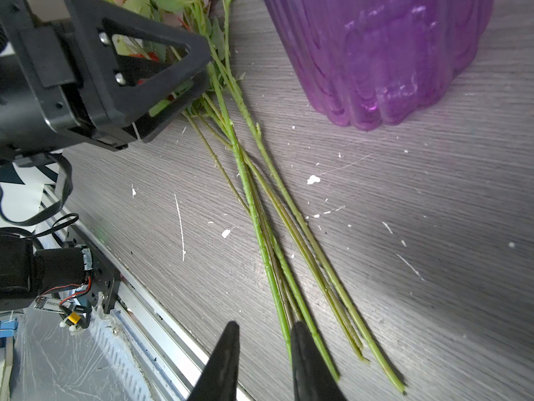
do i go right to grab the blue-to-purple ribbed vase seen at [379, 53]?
Yep.
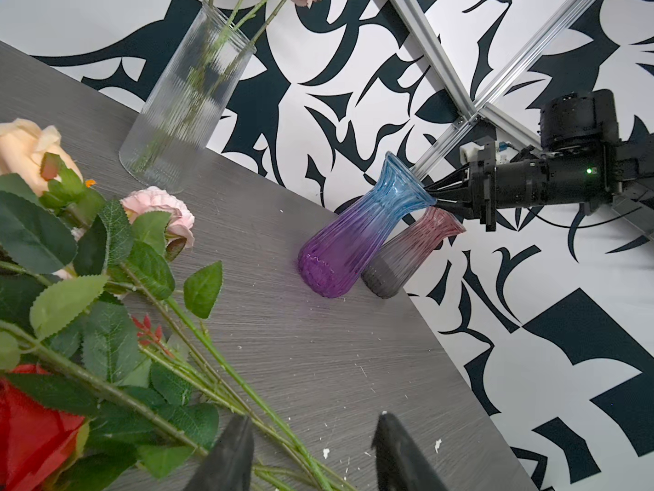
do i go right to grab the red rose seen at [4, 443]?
Nope.
